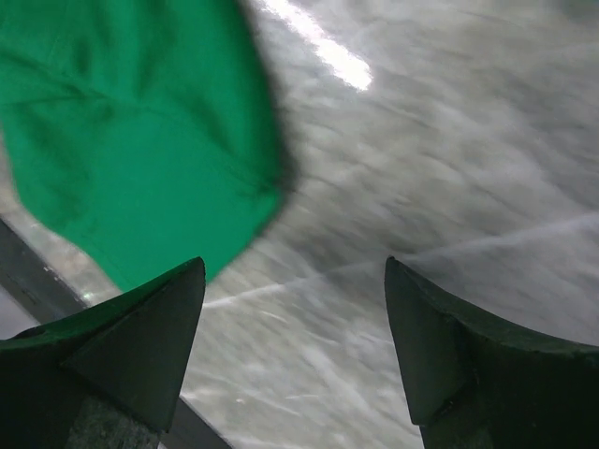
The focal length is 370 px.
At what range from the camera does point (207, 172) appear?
172 mm

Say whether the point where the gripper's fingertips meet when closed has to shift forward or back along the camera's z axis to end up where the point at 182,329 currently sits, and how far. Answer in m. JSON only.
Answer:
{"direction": "back", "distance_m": 0.026}

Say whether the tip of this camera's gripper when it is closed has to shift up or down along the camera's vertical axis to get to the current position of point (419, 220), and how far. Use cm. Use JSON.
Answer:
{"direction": "up", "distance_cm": 1.9}

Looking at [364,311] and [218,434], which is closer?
[364,311]

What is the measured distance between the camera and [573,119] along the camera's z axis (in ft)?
0.329

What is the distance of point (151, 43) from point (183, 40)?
0.57 inches

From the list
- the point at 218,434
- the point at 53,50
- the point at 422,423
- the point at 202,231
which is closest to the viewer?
the point at 422,423

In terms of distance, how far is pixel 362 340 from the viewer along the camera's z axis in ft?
0.584

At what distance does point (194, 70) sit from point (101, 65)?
0.044 meters

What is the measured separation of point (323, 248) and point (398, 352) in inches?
2.14

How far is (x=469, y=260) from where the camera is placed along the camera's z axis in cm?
13.3

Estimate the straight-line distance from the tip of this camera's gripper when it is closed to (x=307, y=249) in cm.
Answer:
2.0

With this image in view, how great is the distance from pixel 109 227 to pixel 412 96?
0.667 ft

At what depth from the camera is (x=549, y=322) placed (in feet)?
0.425

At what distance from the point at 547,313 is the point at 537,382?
95mm

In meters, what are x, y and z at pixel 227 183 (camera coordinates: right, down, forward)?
(-0.036, -0.018, 0.169)

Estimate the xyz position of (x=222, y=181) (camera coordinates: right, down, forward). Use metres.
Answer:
(-0.039, -0.019, 0.170)

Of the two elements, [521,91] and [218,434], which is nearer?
[521,91]

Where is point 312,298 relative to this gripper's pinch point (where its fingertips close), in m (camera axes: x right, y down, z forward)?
(0.008, 0.019, 0.032)

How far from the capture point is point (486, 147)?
0.373ft

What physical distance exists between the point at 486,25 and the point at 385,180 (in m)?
0.056

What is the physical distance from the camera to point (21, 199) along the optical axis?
24.6cm

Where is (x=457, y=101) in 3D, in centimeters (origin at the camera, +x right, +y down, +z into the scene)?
(4.6, -3.7, 11.2)

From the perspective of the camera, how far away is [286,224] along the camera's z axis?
0.548 feet

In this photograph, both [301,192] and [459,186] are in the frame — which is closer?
[459,186]

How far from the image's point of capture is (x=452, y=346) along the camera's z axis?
0.080 metres

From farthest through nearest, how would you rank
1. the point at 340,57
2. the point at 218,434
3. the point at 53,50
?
the point at 218,434, the point at 53,50, the point at 340,57
